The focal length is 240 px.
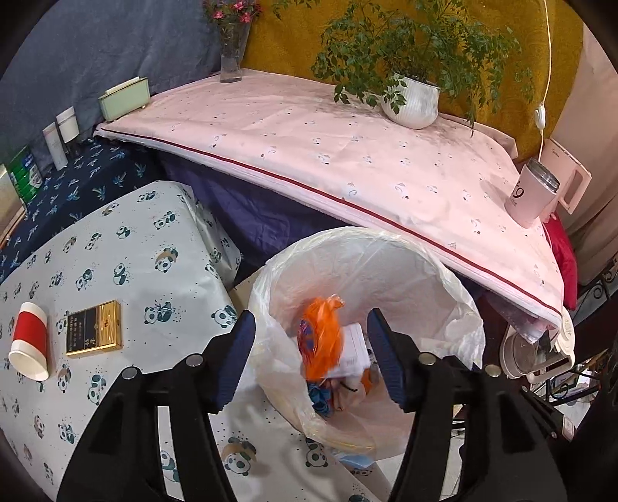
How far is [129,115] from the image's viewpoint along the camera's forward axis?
1.727 feet

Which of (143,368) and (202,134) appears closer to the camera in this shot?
(143,368)

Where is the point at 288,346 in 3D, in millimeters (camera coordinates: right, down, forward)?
(-18, 80, 186)

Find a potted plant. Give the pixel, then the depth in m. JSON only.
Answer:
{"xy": [411, 100], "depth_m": 0.460}

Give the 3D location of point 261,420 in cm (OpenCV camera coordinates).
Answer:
(-4.0, 14.1, 15.8)

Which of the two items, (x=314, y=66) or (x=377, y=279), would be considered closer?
(x=377, y=279)

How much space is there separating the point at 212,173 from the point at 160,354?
1.821 feet

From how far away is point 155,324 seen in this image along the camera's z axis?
0.20 meters

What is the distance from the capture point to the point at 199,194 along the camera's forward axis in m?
0.69

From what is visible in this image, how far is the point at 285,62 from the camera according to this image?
80.2cm

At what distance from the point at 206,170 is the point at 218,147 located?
304 millimetres

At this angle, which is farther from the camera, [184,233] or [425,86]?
[425,86]

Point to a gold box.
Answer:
(94,328)

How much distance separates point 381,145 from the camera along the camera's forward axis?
16.83 inches

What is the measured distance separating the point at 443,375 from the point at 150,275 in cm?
29.2

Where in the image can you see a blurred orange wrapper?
(323, 340)

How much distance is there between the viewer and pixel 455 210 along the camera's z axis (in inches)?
11.99

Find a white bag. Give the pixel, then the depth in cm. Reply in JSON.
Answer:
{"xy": [386, 262], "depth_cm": 31.2}

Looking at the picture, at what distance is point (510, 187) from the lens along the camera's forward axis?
420 mm

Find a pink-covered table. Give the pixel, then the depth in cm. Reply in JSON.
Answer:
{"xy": [309, 154], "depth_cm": 34.7}

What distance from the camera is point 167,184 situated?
1.170ft

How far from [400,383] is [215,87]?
3.355 feet

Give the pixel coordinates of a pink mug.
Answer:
(531, 193)
